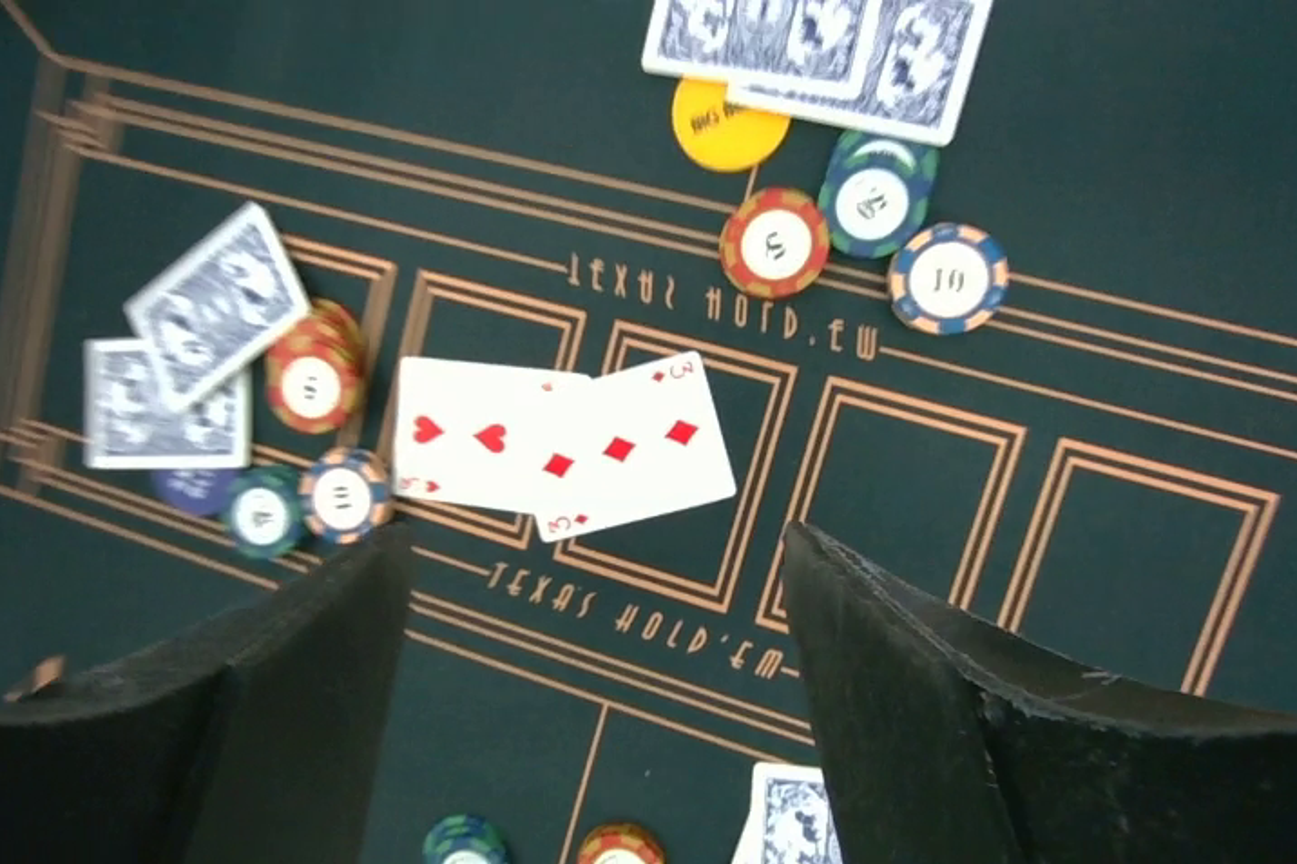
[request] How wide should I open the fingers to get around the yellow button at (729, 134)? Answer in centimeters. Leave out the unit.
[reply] 2.7
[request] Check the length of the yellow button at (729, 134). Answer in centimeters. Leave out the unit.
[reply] 4.5
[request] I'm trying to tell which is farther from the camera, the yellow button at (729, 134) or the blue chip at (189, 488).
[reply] blue chip
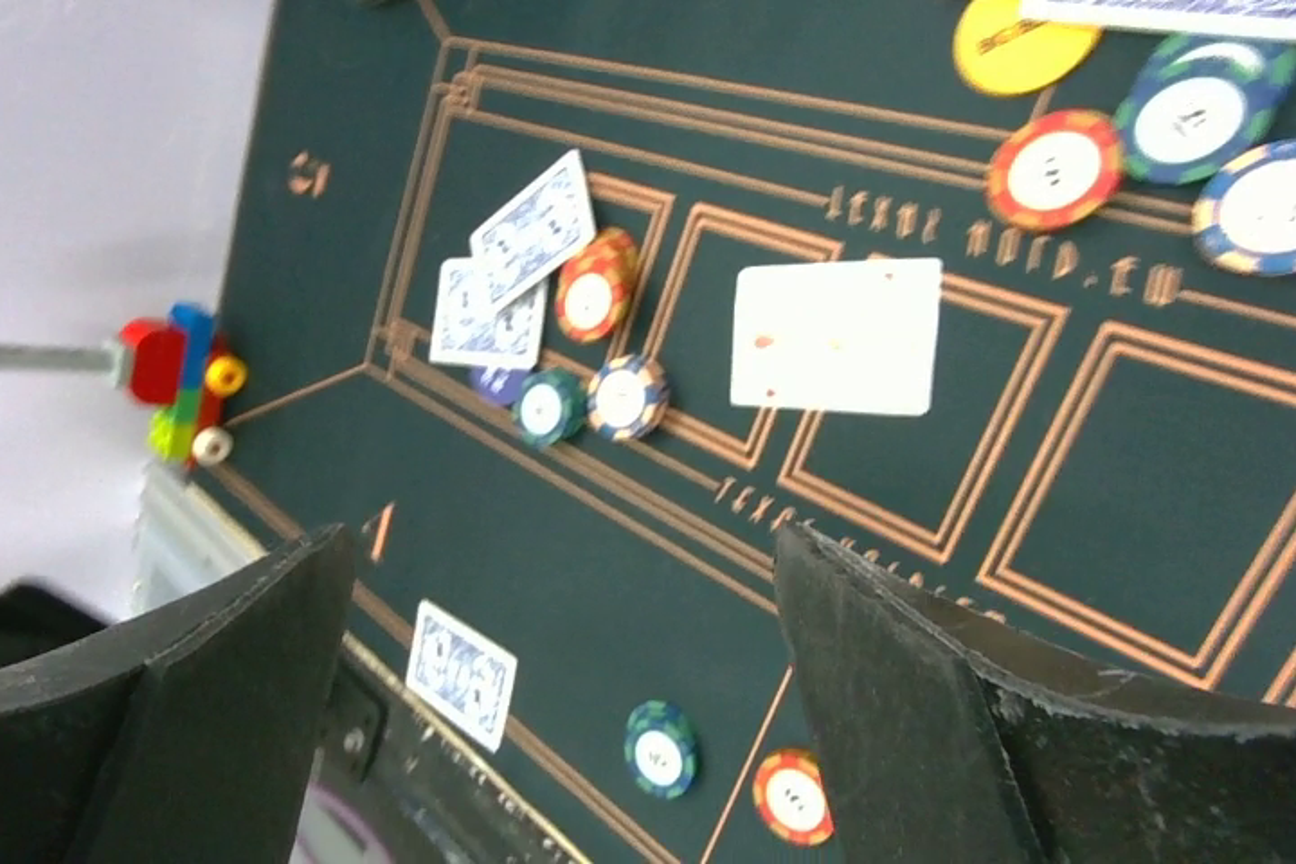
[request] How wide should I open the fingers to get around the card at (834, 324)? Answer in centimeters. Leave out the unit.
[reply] 8.9
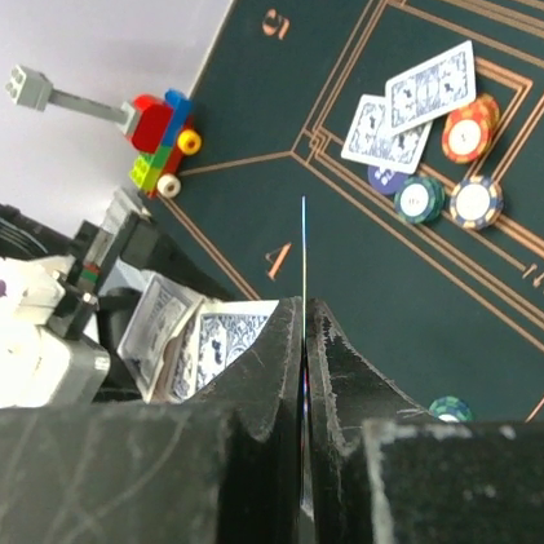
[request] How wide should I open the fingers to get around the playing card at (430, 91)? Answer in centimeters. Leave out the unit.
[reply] 8.3
